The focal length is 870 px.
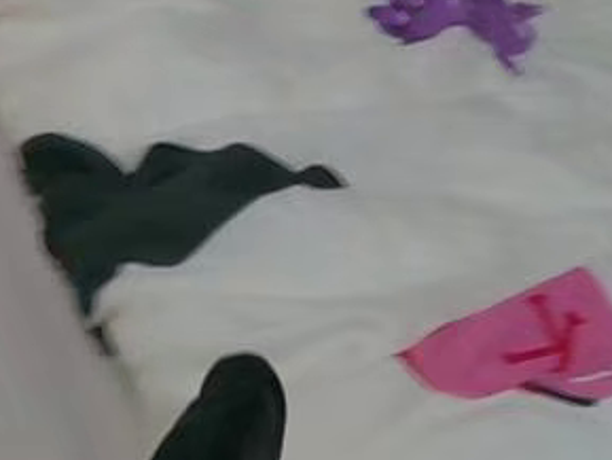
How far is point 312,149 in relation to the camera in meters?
0.373

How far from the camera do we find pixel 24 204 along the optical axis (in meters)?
0.453

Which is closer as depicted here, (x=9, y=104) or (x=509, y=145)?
(x=509, y=145)

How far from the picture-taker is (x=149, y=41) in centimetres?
47.1

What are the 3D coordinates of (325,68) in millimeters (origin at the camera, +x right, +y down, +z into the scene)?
(10, -82, 444)

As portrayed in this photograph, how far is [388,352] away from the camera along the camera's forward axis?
0.277 m

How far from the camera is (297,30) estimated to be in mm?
483

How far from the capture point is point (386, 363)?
0.271 metres

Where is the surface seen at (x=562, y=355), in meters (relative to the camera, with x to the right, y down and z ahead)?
(0.077, 0.037, 0.252)

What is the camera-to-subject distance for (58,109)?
0.432m

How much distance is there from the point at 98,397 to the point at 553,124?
9.06 inches

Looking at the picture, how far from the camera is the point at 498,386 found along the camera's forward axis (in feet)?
0.816

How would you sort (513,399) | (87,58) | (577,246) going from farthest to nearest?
(87,58), (577,246), (513,399)

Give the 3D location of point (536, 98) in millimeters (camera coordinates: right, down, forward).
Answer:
(113, -64, 417)

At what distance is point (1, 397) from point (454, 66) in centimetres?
26.6

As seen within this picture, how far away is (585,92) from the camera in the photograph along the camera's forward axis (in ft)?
1.377

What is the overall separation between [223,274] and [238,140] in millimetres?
84

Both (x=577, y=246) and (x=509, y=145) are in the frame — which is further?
(x=509, y=145)

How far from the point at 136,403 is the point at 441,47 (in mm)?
255

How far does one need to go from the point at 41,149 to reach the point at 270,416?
0.333 m

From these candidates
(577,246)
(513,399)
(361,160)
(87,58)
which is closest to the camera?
(513,399)

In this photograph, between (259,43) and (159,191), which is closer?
(159,191)

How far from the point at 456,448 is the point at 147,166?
19.4 centimetres
